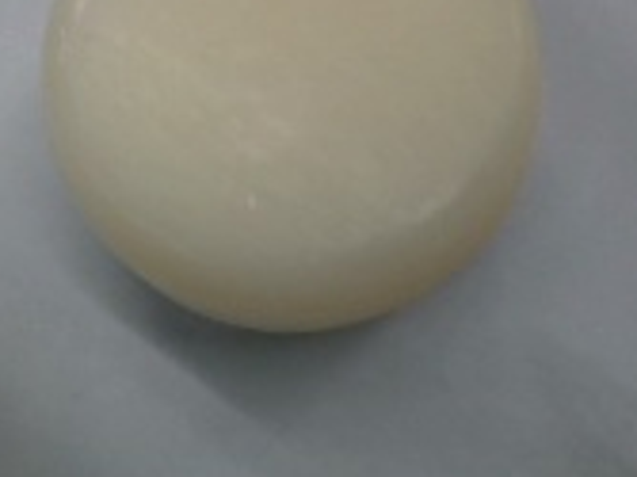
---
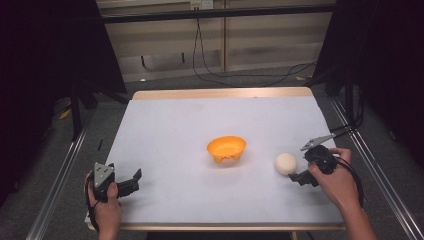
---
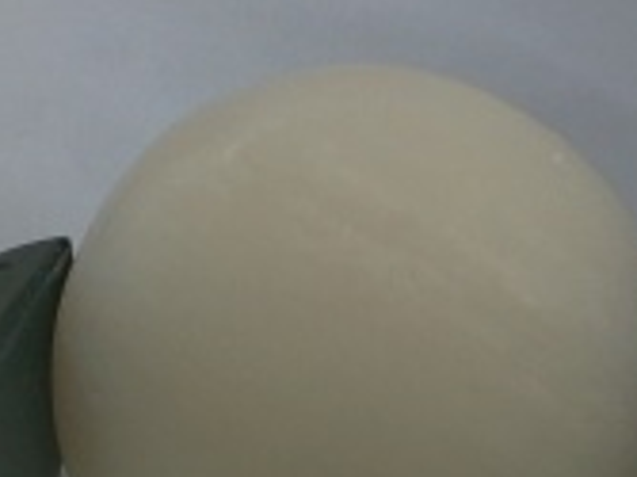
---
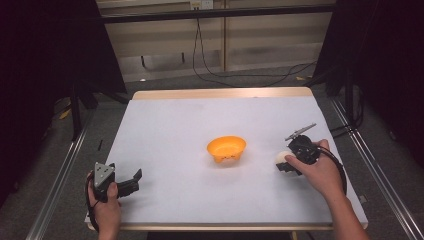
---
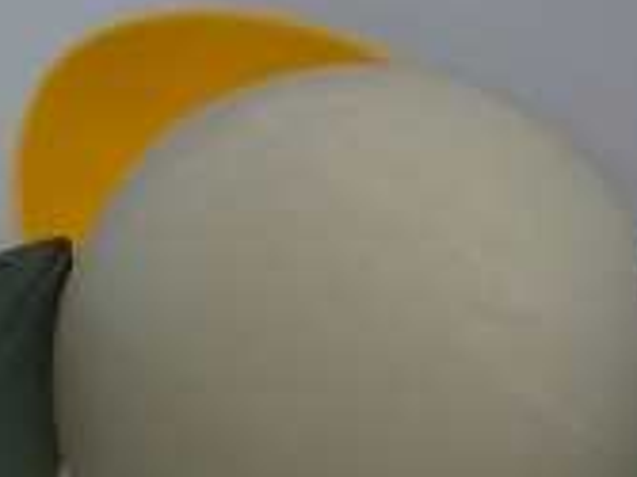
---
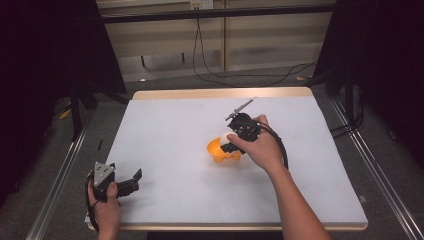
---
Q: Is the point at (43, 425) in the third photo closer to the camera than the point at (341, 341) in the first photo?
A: Yes.
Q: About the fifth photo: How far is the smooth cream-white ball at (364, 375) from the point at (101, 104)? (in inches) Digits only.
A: 3.8
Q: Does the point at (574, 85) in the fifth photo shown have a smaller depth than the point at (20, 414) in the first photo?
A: No.
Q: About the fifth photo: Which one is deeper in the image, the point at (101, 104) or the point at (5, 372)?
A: point at (101, 104)
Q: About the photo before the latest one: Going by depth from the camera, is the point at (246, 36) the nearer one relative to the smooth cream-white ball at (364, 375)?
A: No.
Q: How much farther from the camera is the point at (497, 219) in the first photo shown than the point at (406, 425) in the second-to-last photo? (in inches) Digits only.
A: 1.4
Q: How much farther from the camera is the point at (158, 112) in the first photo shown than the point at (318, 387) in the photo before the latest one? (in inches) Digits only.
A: 1.1
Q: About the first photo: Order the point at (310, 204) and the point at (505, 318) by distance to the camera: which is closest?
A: point at (310, 204)
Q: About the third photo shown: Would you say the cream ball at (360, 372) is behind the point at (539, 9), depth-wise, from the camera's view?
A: No.
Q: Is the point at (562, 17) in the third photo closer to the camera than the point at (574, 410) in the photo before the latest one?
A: No.
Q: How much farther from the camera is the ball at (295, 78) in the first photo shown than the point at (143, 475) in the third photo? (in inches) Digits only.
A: 1.0
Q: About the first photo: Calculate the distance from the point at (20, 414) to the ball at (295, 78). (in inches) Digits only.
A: 2.7
